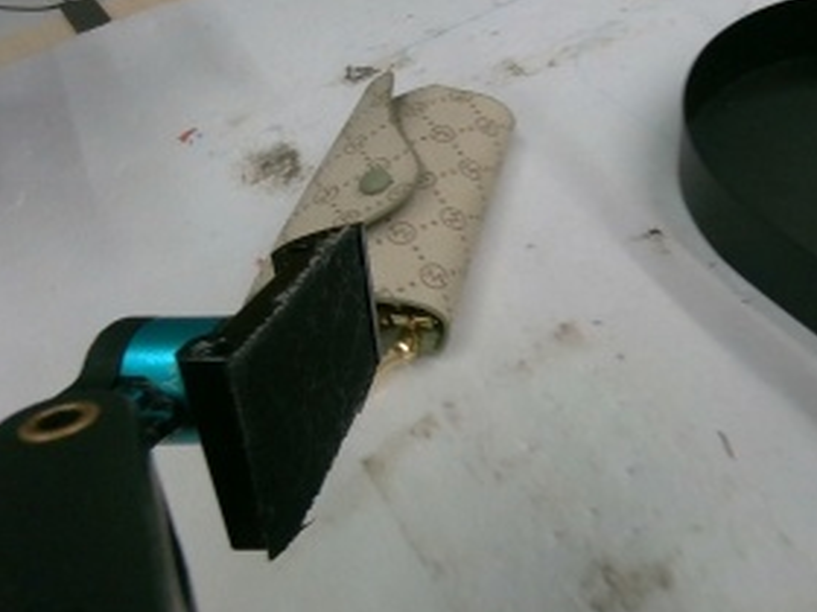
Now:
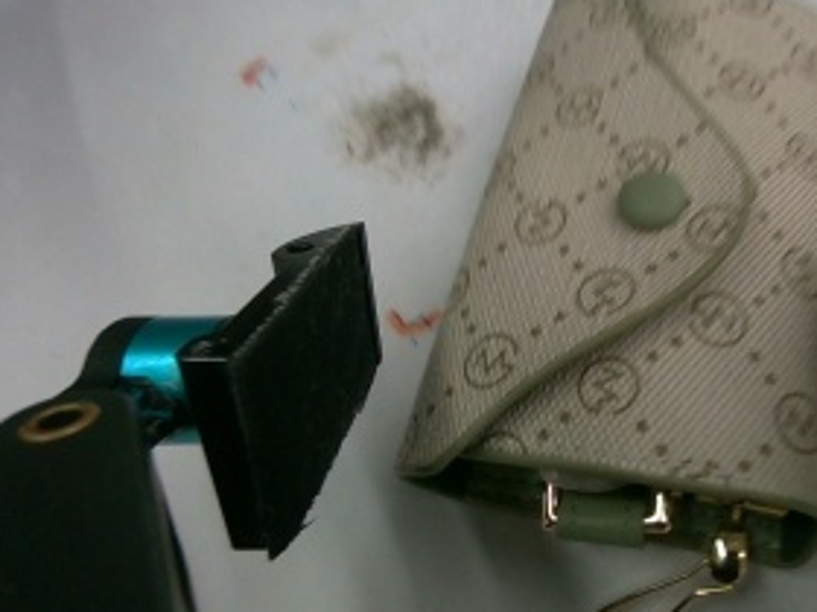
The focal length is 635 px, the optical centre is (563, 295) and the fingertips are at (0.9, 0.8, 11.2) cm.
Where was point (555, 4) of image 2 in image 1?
[362, 96]
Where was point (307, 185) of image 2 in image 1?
[215, 197]
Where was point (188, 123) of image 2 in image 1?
[143, 165]
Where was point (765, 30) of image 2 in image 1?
[464, 110]
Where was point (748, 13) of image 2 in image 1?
[457, 101]
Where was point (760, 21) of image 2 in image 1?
[462, 106]
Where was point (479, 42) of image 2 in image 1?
[330, 118]
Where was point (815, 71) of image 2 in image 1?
[490, 130]
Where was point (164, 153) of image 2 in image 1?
[126, 182]
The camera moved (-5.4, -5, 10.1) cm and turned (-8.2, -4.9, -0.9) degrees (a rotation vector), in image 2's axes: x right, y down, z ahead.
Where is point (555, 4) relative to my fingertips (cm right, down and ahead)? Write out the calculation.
In image 1: (362, 96)
Lens distortion: small
With the camera's turn undone = (362, 96) rotated by (8.2, 4.9, 0.9) degrees = (415, -6)
Shift in x = 415 - 555 = -140 px
Pixels from centre = 415 - 563 = -148 px
Depth = (focal length × move right - pixels from centre × move ahead) / shift = (635 × (-5.4) - (-148) × 10.1) / (-140) = (-3429 - (-1494.8)) / (-140) = -1934.2 / (-140) = 13.8 cm
Right of the camera = (x - centre x) × depth / focal length = (555 - 563) × 13.8 / 635 = -0.2 cm
Down from the camera = (y - centre y) × depth / focal length = (4 - 295) × 13.8 / 635 = -6.3 cm
From the fingertips = (right, down, depth) - fingertips = (-0.2, -6.3, 13.8) - (0.9, 0.8, 11.2) = (-1.1, -7.1, 2.6) cm
If I closed now, would that point be between the fingertips? no
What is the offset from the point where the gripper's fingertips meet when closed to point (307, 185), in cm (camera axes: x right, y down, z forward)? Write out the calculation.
In image 1: (215, 197)
Lens distortion: small
With the camera's turn undone = (215, 197) rotated by (8.2, 4.9, 0.9) degrees = (275, 102)
Shift in y = 102 - 185 = -83 px
Pixels from centre = 102 - 295 = -193 px
Depth = (focal length × move down - pixels from centre × move ahead) / shift = (635 × (-5) - (-193) × 10.1) / (-83) = (-3175 - (-1949.3)) / (-83) = -1225.7 / (-83) = 14.8 cm
Right of the camera = (x - centre x) × depth / focal length = (307 - 563) × 14.8 / 635 = -6.0 cm
Down from the camera = (y - centre y) × depth / focal length = (185 - 295) × 14.8 / 635 = -2.6 cm
From the fingertips = (right, down, depth) - fingertips = (-6.0, -2.6, 14.8) - (0.9, 0.8, 11.2) = (-6.9, -3.4, 3.6) cm
If I closed now, would that point be between the fingertips? no
